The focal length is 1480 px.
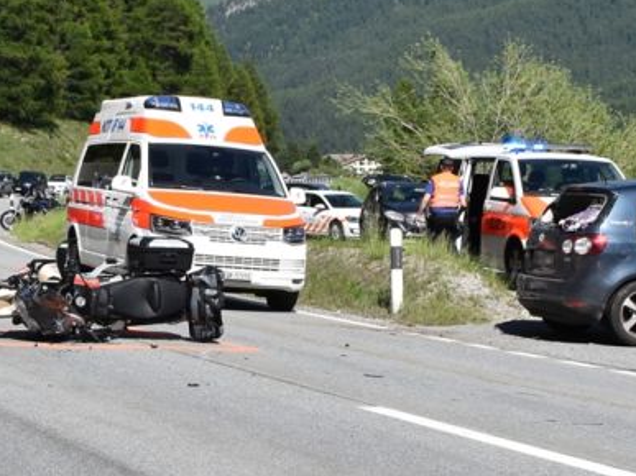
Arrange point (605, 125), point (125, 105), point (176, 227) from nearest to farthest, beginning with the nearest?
point (176, 227) < point (125, 105) < point (605, 125)

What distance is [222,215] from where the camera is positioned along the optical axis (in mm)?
16817

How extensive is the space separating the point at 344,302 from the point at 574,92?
4338cm

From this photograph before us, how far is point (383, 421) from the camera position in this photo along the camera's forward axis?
9025 millimetres

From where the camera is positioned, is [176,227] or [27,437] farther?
[176,227]

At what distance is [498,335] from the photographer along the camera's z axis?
617 inches

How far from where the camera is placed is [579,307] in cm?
1453

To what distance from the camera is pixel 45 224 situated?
3617 cm

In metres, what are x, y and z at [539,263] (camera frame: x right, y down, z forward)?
(2.21, 0.25, 15.14)

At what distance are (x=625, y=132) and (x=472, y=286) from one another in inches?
1637

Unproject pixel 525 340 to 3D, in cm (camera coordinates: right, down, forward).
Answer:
(207, 103, 1520)

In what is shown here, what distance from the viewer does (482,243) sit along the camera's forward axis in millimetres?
21306

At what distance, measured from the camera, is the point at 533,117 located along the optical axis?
58.8 meters

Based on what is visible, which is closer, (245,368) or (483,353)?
(245,368)

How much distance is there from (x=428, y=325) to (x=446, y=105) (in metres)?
43.7

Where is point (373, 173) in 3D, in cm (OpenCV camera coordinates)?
(226, -265, 6078)

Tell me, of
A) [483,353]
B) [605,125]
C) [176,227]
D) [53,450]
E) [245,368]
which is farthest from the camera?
[605,125]

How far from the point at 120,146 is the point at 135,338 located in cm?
593

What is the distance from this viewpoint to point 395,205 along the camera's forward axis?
1434 inches

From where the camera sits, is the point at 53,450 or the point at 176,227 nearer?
the point at 53,450

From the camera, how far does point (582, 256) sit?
14568 millimetres

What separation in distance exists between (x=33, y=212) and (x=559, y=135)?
25036mm

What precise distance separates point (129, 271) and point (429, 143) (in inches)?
1756
